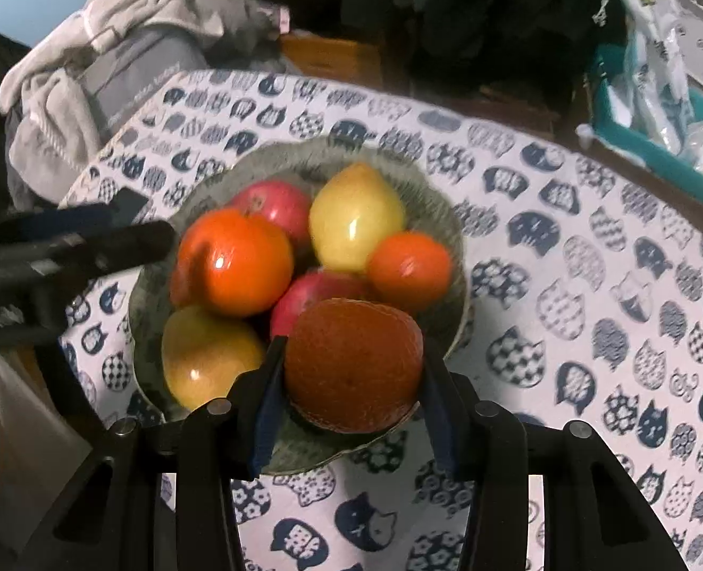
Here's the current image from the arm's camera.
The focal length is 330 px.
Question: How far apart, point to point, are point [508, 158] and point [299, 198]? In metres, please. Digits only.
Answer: 0.181

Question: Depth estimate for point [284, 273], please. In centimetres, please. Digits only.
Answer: 17.7

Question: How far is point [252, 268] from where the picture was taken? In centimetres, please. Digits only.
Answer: 16.1

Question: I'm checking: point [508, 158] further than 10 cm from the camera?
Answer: Yes.

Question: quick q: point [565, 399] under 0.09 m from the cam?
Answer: No.

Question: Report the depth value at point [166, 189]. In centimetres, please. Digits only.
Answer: 32.6

